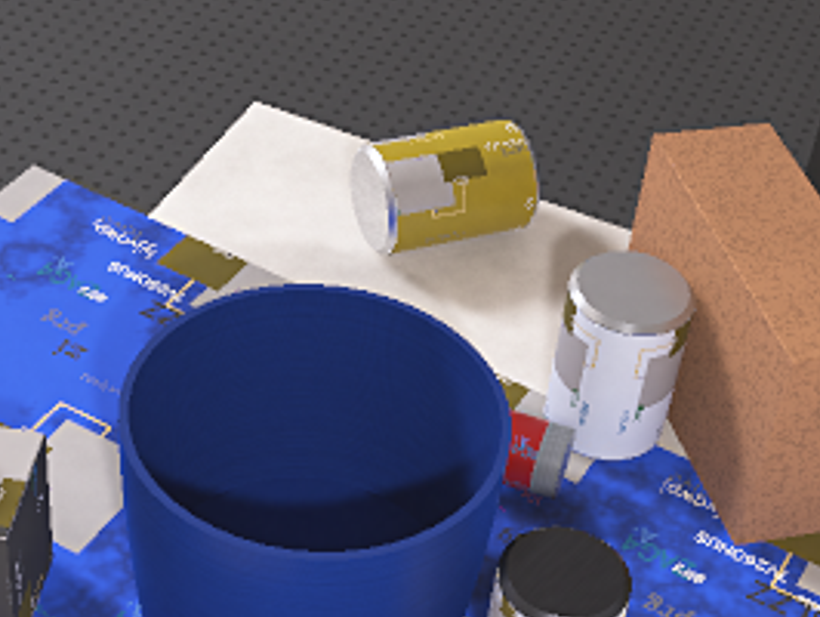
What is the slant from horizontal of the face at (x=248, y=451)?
84°
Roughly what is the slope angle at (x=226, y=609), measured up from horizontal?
87°
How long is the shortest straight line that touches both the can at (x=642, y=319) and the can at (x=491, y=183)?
13 cm
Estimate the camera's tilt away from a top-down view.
49°
